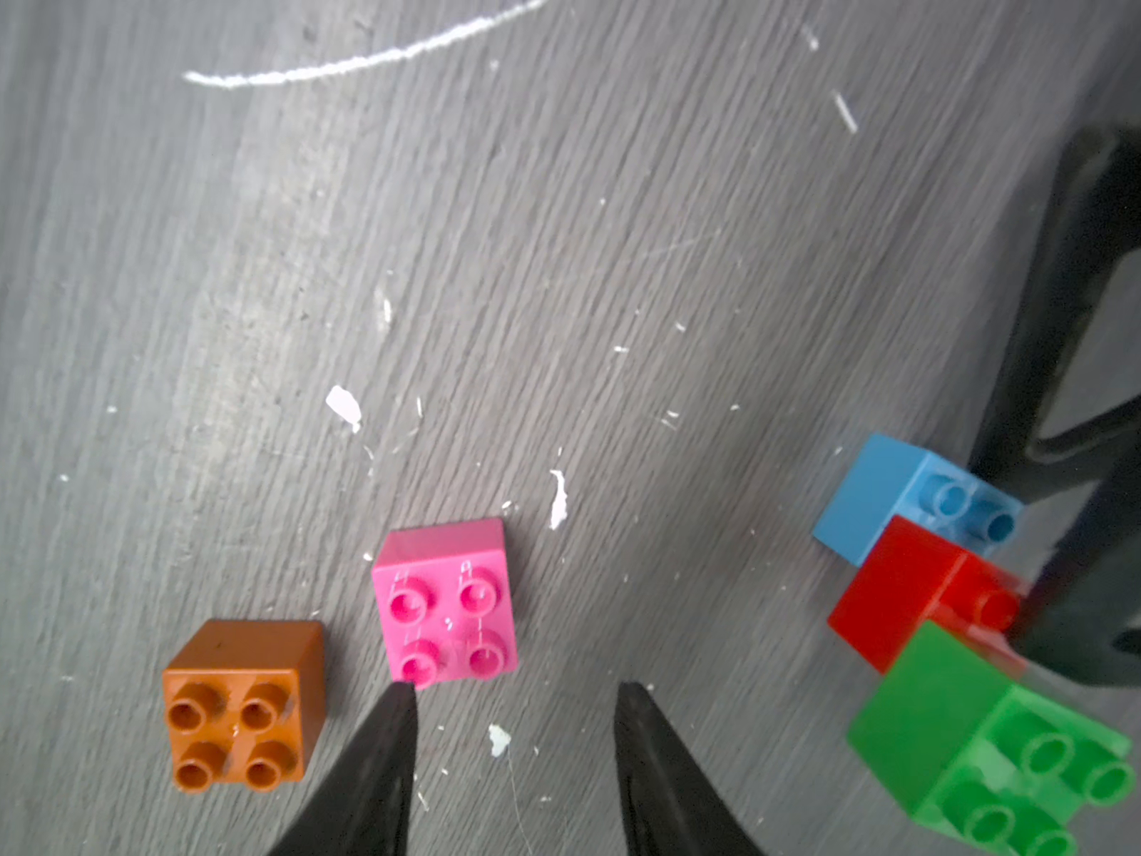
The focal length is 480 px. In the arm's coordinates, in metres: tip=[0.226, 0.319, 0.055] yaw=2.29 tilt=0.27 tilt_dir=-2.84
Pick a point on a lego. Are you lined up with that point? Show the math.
Lego: pixel (443, 599)
Spot straight below the gripper: (520, 590)
Gap right in the picture ≈ -0.019 m
Gap up in the picture ≈ 0.009 m
Picture right, in the arm's axes = (cos(yaw), sin(yaw)) = (cos(2.29), sin(2.29)) = (-0.659, 0.752)
Picture up, in the arm's axes = (-sin(yaw), cos(yaw)) = (-0.752, -0.659)
Move = gap right × picture right + gap up × picture up = -0.019 × (-0.659, 0.752) + 0.009 × (-0.752, -0.659) = (0.006, -0.020) m
New position = tip + move = (0.226, 0.319) + (0.006, -0.020) = (0.232, 0.299) m
Length of the move = √(0.006² + (-0.020)²) = 0.021 m
Lined up (within 0.02 m)? 0.021 ≥ 0.02, so no
